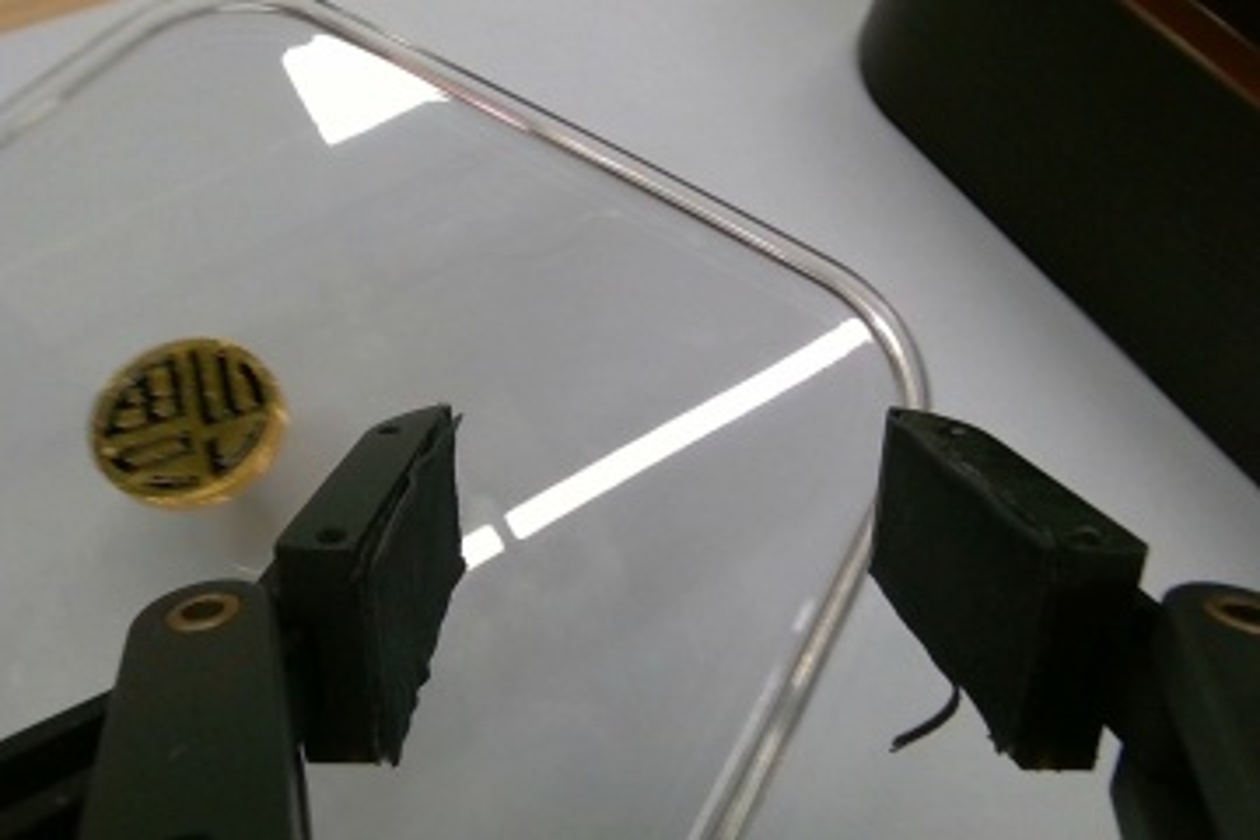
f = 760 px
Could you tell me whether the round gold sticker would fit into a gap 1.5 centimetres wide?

no

